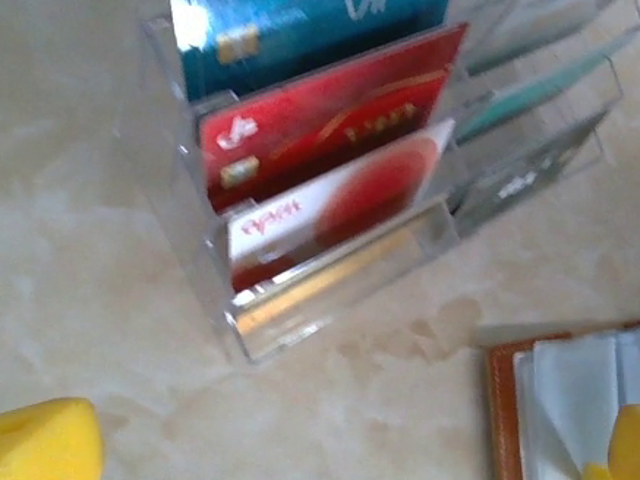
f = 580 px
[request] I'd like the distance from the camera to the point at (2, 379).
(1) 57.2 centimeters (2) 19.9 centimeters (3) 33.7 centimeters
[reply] (2) 19.9 centimeters
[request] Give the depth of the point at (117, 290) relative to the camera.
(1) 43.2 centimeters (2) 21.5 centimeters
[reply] (2) 21.5 centimeters
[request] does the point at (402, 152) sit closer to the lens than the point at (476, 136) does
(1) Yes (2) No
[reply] (1) Yes
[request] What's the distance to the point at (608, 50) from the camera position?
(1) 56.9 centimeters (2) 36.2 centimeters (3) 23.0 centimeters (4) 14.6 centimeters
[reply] (3) 23.0 centimeters
